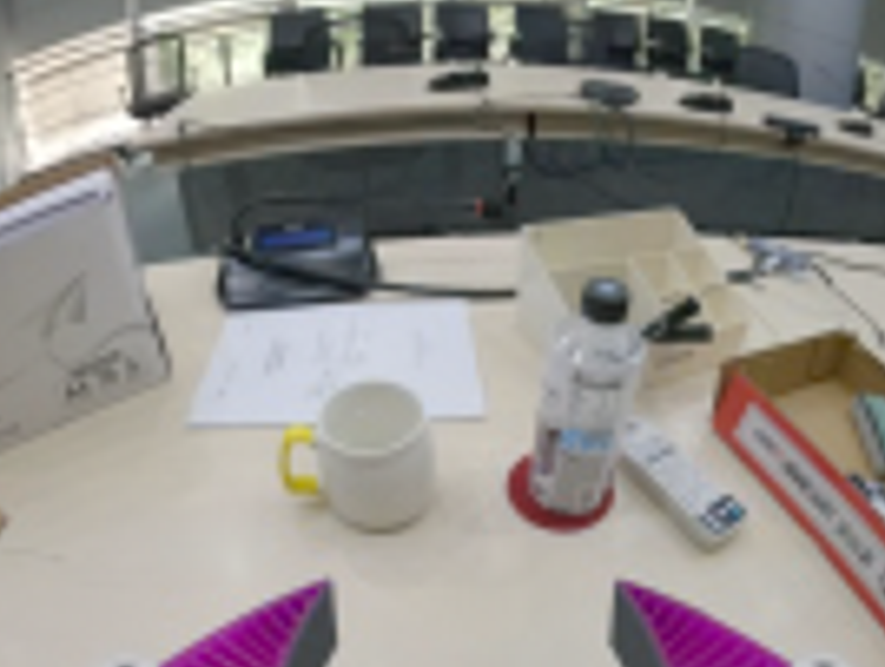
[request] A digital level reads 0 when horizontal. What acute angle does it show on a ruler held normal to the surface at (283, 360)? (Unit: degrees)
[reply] 89 degrees.
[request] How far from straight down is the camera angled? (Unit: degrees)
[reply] 56 degrees.
